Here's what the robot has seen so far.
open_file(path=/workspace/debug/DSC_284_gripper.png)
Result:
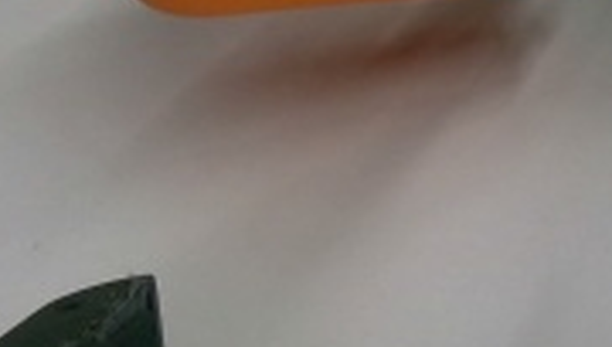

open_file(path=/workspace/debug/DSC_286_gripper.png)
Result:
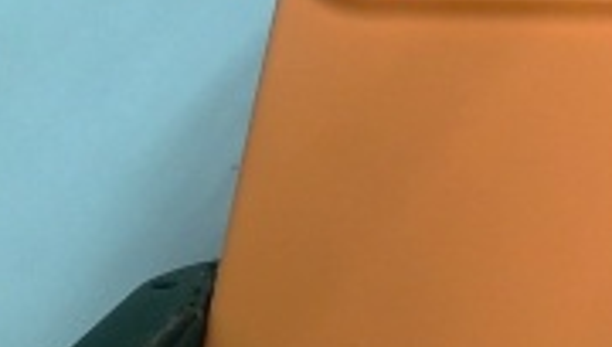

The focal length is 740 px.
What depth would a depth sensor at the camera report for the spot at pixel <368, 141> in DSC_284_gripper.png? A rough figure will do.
Approx. 243 mm
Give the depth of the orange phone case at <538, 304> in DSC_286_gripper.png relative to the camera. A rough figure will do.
Approx. 70 mm
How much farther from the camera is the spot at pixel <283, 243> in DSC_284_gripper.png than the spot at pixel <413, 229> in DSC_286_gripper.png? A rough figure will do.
136 mm
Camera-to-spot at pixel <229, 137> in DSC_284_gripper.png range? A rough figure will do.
Approx. 242 mm
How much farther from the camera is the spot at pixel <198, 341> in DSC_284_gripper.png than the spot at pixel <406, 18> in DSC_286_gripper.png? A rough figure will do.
100 mm
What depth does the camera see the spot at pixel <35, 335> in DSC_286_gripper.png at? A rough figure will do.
Approx. 178 mm
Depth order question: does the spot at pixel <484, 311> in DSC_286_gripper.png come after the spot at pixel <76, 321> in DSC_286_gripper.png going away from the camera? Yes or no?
No
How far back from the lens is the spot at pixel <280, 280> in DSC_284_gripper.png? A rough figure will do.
Approx. 206 mm
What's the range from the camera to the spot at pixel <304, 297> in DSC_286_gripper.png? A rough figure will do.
Approx. 77 mm
